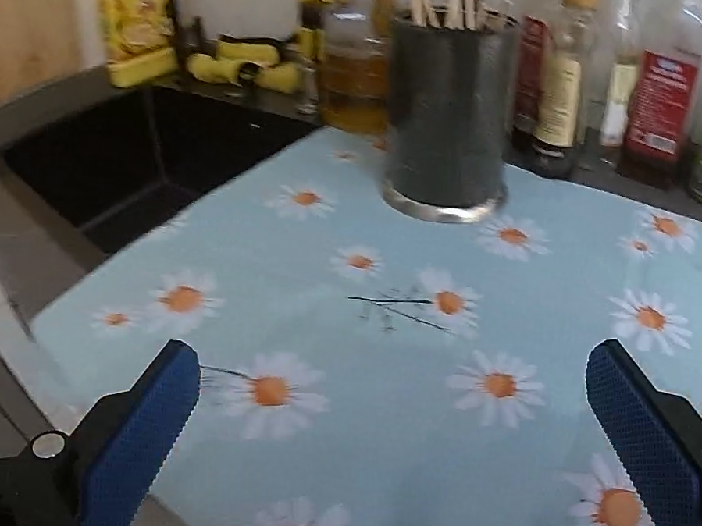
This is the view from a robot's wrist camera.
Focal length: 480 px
Input: Poking the bottles located at (658, 77) so it moves away from the image's vertical centre line: left or right side?
1. right
2. left
Output: 2. left
Input: If this photo were cut into a left photo and a right photo, which one, right or left, would the bottles located at (658, 77) mostly be missing from?
1. left
2. right
Output: 1. left
